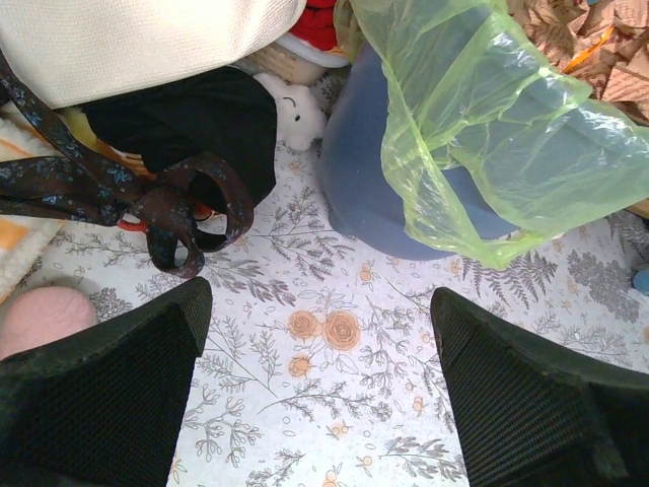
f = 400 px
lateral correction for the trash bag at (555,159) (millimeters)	116 right
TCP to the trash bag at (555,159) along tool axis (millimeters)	77
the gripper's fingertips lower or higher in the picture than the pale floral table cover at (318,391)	higher
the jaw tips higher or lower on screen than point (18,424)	higher
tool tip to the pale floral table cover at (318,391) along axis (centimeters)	4.4
